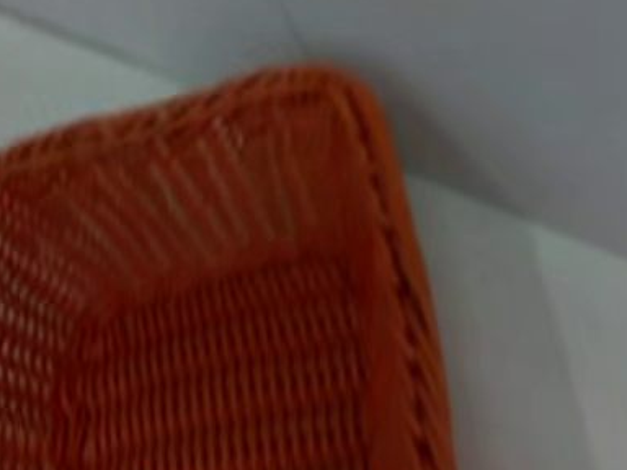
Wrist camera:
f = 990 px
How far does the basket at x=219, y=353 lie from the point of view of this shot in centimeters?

Approximately 44.1 centimeters.

